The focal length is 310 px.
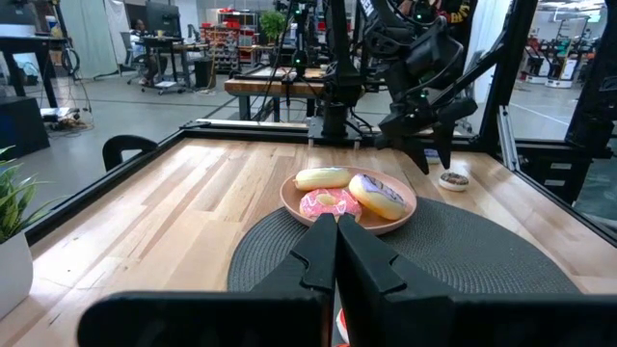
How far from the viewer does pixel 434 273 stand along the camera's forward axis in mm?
332

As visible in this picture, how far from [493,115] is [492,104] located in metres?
0.02

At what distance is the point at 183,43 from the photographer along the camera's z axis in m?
4.36

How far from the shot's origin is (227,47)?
434.0 centimetres

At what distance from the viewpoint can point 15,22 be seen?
10.741ft

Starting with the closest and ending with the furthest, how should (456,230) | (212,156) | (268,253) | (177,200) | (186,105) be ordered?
1. (268,253)
2. (456,230)
3. (177,200)
4. (212,156)
5. (186,105)

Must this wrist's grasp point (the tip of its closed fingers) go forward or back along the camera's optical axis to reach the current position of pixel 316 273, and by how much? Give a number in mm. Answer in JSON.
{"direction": "back", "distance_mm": 45}

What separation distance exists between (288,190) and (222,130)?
389 millimetres

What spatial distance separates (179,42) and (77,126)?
1804mm

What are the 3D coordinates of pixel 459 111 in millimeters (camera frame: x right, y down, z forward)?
(233, -103, 487)

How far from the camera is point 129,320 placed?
0.112 feet

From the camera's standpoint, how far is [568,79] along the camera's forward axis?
12.394 ft

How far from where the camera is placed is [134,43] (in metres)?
4.25

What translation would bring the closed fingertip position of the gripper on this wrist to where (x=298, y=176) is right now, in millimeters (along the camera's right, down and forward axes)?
(-28, -19, 349)

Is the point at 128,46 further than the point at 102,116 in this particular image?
Yes

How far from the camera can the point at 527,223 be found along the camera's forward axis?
0.44 metres

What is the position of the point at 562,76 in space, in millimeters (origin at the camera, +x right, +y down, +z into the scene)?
(3093, -1231, 3794)

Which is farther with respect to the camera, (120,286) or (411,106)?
(411,106)

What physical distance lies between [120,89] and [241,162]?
5093 mm

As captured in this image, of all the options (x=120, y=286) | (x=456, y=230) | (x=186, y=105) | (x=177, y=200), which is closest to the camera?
(x=120, y=286)

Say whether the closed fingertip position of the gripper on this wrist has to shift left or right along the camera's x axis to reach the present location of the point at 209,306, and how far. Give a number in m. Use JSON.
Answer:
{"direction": "left", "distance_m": 0.021}

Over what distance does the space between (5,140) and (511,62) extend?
3532 mm

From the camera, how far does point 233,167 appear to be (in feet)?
1.98

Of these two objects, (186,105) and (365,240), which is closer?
(365,240)

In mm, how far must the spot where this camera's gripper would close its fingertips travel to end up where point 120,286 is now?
287

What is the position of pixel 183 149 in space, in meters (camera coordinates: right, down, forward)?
(-0.278, -0.059, 0.681)

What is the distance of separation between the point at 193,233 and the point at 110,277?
10.0cm
